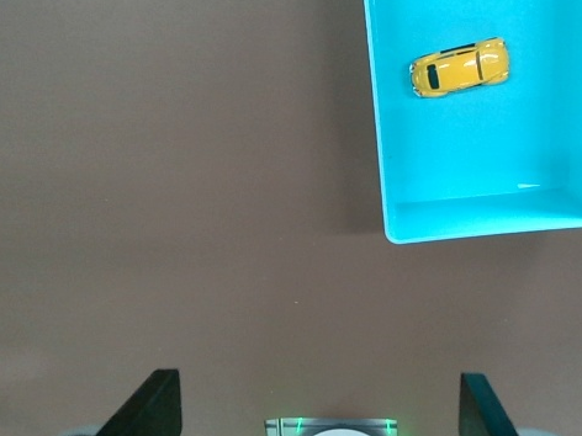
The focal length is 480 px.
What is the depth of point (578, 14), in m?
0.498
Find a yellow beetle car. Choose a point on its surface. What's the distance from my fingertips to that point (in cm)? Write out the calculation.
Where the fingertips would meet: pixel (324, 383), depth ≈ 16.4 cm
Yellow beetle car: pixel (464, 67), depth ≈ 50.6 cm
Forward = object depth - fingertip depth = 50.6 - 16.4 = 34.2 cm
Right of the fingertips ≈ 12.6 cm
Down from the fingertips ≈ -21.2 cm
Distance = √(forward² + right² + down²) = √(34.2² + 12.6² + (-21.2)²) = 42.2 cm
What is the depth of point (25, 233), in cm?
61.8
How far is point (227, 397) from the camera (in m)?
0.700
